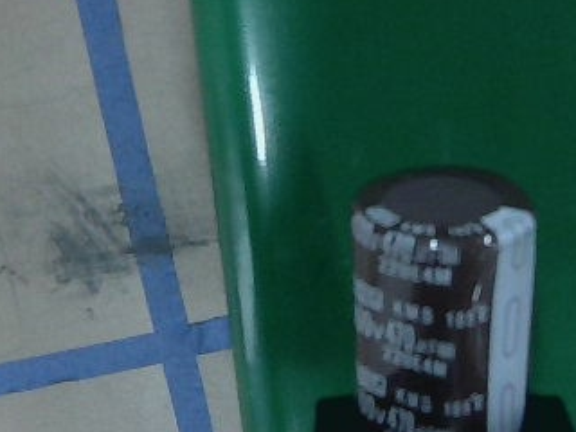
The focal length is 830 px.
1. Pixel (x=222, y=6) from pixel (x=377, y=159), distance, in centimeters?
4 cm
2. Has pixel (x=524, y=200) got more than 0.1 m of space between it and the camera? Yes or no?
yes
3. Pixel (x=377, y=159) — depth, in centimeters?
17 cm
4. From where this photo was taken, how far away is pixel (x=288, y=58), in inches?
6 in
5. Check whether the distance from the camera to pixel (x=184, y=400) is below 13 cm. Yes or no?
no
